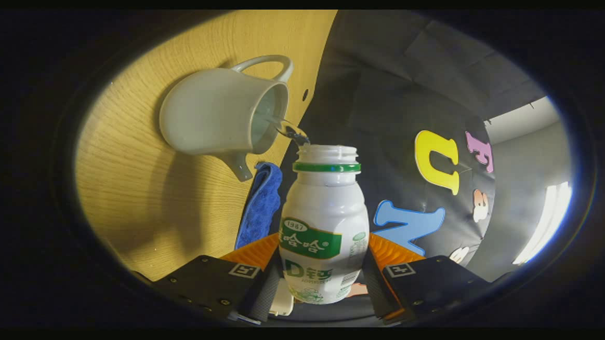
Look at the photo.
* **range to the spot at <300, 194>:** 8.9 centimeters
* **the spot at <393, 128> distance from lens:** 52.8 centimeters
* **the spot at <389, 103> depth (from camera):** 52.4 centimeters
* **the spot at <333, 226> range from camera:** 7.9 centimeters
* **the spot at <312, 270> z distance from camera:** 8.2 centimeters
